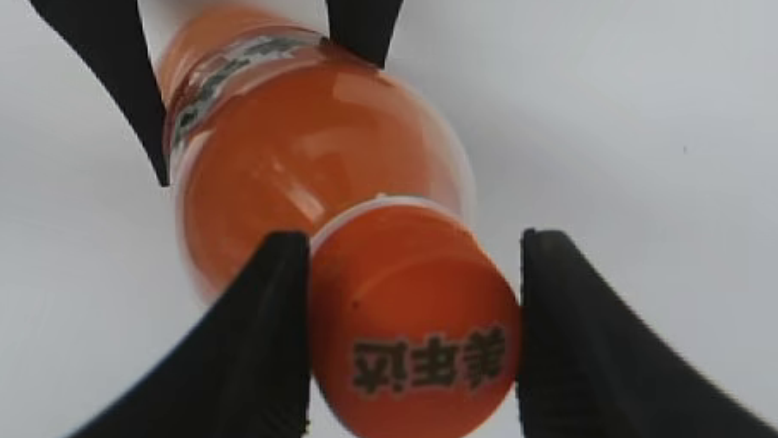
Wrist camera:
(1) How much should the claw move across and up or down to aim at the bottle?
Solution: About 2.3 centimeters left and 0.7 centimeters up.
